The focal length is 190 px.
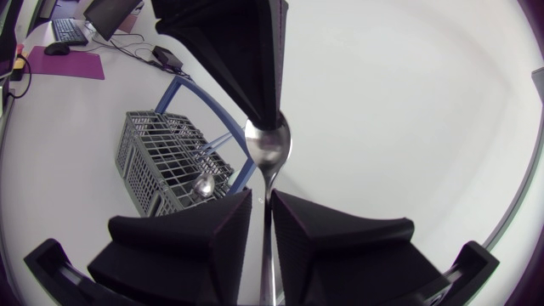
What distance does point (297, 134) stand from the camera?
78.4 cm

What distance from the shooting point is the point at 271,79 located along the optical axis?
0.088 metres

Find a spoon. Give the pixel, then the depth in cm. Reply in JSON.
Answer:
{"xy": [268, 149], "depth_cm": 11.1}

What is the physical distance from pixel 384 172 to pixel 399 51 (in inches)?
19.34

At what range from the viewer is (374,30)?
608mm

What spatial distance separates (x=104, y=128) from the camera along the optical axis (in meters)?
0.339

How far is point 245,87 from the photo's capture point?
0.095 metres

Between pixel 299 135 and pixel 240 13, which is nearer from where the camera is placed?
pixel 240 13

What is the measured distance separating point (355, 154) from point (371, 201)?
20.5cm

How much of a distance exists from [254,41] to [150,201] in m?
0.263

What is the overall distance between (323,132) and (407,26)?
0.619 meters

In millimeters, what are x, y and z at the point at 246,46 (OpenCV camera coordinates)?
(-8, -45, 82)

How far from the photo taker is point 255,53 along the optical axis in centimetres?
8.4

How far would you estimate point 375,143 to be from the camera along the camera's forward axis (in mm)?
650

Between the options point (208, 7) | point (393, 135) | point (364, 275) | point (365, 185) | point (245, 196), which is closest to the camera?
point (364, 275)

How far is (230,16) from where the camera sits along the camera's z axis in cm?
7.2

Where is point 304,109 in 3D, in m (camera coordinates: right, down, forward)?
(0.164, -0.139, 0.766)

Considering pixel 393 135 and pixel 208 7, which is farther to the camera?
pixel 393 135
